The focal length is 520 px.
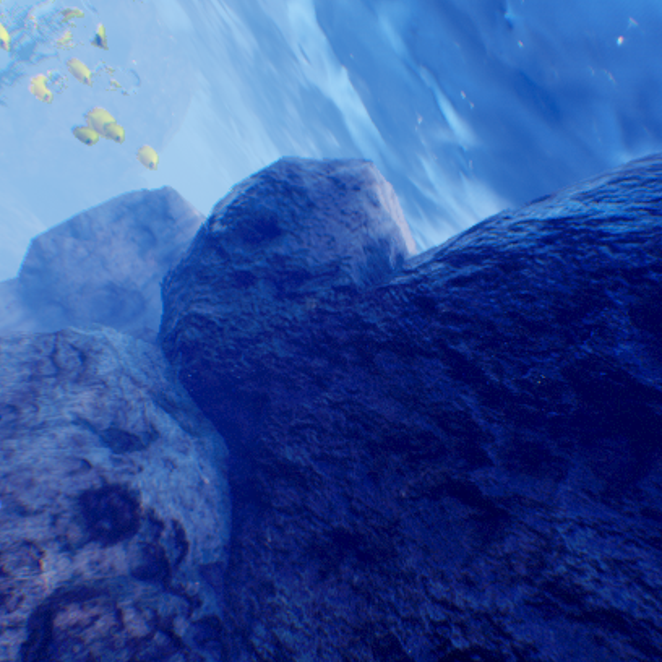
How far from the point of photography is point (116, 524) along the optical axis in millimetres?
4551

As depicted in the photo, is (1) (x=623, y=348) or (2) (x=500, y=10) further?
(2) (x=500, y=10)

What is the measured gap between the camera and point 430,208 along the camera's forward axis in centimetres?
1793

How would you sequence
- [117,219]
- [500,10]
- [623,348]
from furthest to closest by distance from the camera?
1. [117,219]
2. [500,10]
3. [623,348]

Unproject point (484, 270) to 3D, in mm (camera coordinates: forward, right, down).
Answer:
(4614, 1383, -525)

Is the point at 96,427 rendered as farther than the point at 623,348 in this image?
Yes

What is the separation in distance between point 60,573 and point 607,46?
32.0 feet

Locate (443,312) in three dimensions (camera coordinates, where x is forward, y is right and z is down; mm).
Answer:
(4716, 1046, -153)

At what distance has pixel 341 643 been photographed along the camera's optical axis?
12.0 ft

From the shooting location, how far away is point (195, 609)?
14.3 feet

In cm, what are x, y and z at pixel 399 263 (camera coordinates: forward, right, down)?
(657, 89, -81)

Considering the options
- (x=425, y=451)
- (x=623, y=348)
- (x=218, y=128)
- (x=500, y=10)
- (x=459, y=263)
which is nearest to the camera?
(x=623, y=348)

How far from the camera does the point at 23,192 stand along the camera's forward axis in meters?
32.8

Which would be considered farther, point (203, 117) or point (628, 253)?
point (203, 117)

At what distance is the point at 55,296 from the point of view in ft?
34.3

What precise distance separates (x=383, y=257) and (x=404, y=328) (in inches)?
66.0

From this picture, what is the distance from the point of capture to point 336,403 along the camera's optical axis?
5.01 meters

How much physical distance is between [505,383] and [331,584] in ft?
7.29

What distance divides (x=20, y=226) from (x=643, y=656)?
29.8 metres

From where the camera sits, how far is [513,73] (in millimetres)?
10289

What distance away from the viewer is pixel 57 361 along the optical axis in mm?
5604

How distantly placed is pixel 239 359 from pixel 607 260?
376 centimetres

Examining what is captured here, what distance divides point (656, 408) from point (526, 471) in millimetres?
1063
